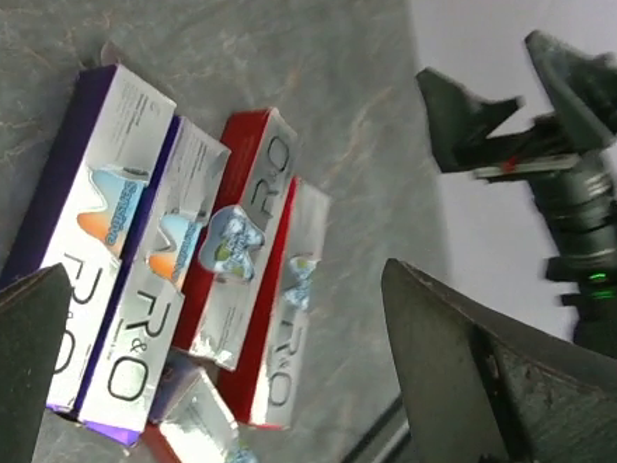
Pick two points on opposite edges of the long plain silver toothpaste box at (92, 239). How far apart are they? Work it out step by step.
Actual size ≈ 6.3 cm
Edge pixels: (26, 214), (132, 255)
Apparent size = √((132 − 26)² + (255 − 214)²) = 114 px
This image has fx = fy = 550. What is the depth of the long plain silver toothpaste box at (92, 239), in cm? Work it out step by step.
Distance from the camera = focal length × actual size / apparent size = 550 × 6.3 / 114 = 30.4 cm
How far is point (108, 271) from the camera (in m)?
0.305
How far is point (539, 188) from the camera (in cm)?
40.3
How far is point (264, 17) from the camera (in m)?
0.470
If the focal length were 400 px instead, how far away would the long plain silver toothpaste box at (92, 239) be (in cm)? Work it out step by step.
Distance from the camera = focal length × actual size / apparent size = 400 × 6.3 / 114 = 22.1 cm
